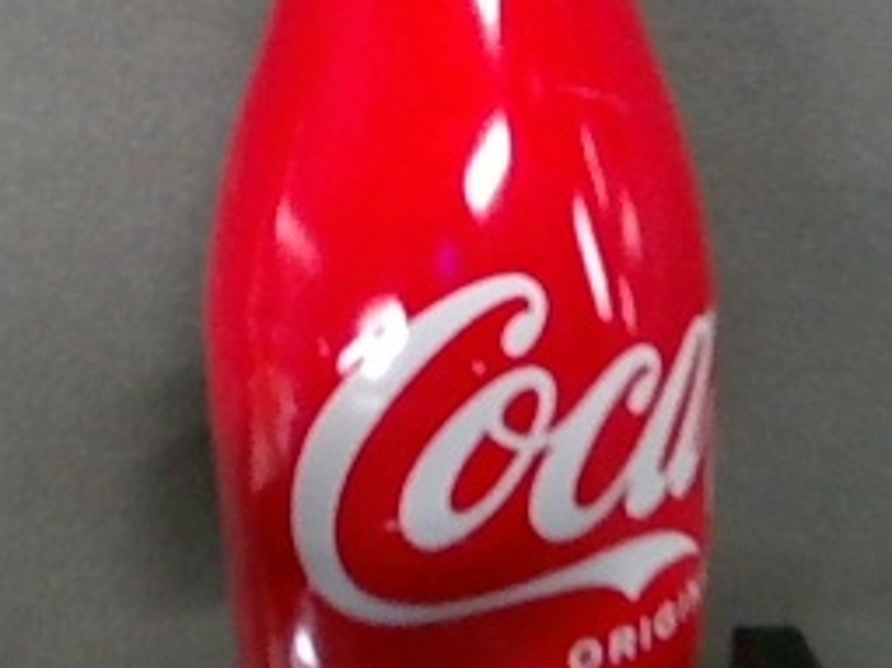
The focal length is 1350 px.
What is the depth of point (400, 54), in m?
0.114
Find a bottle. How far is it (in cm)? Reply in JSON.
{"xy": [463, 295], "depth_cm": 11.1}
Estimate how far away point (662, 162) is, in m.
0.121
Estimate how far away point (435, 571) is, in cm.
11.5
